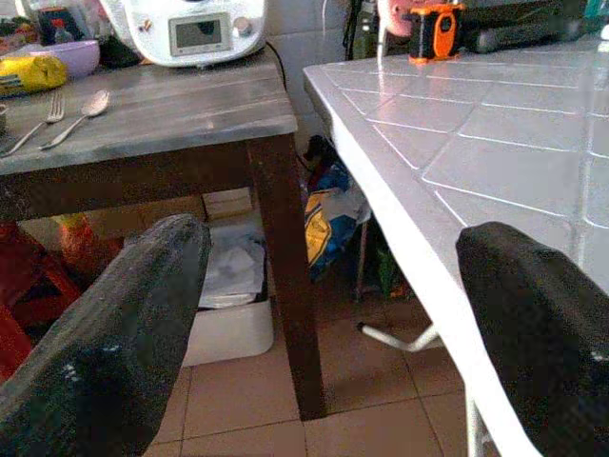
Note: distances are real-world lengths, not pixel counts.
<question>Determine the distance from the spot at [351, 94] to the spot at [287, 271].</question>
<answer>28.5 cm</answer>
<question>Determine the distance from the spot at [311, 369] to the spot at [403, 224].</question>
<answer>60.0 cm</answer>
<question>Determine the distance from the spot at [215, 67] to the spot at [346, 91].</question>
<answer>36.4 cm</answer>
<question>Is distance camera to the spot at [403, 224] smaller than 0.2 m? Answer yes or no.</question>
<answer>No.</answer>
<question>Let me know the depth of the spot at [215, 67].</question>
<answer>78.6 cm from the camera.</answer>
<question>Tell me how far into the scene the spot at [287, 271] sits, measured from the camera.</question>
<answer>I'd say 62.4 cm.</answer>
